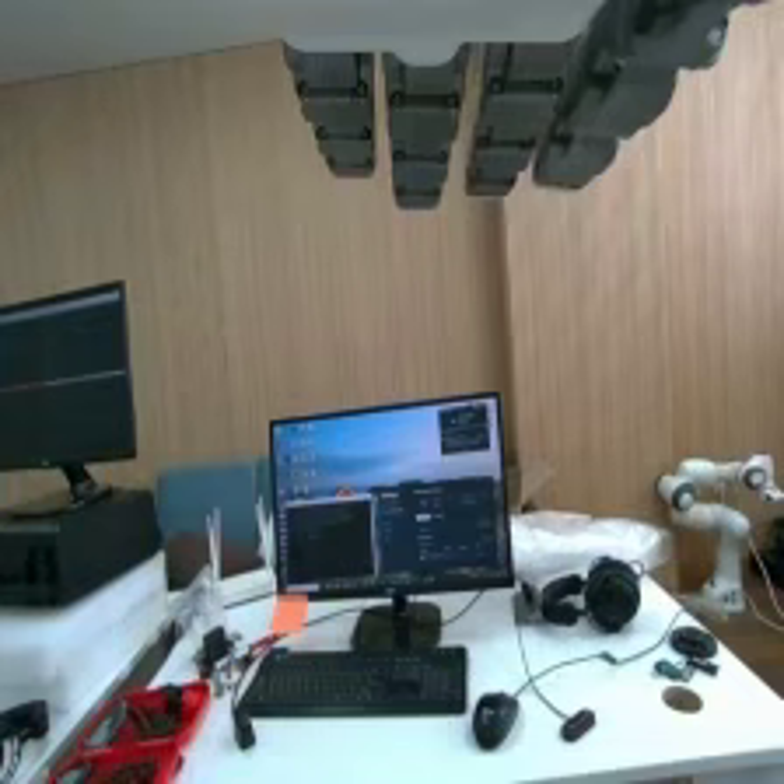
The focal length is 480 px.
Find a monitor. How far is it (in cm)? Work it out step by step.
Location: (390, 498)
Edges: (270, 505), (500, 490)
Apparent span = sqrt((500 - 270)^2 + (505 - 490)^2) = 230 px
True span ≈ 53.7 cm
Depth = focal length * true span / apparent span = 480 * 53.7 / 230 = 112.1 cm
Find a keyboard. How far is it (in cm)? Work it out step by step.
Location: (355, 684)
Edges: (249, 684), (463, 680)
Apparent span = sqrt((463 - 249)^2 + (684 - 680)^2) = 214 px
True span ≈ 43.4 cm
Depth = focal length * true span / apparent span = 480 * 43.4 / 214 = 97.3 cm
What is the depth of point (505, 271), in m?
2.53
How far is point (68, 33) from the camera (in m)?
2.40
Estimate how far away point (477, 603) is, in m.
1.18
